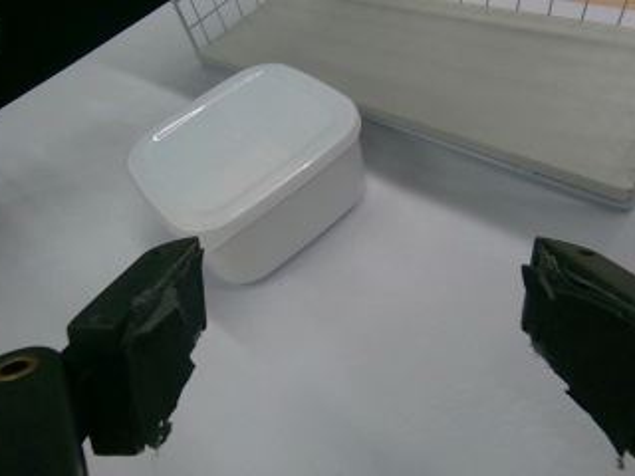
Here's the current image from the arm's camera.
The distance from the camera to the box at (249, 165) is 23 centimetres.
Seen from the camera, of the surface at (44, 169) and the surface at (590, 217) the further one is the surface at (44, 169).
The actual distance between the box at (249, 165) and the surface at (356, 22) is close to 23 centimetres.
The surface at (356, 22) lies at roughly 39 centimetres from the camera.
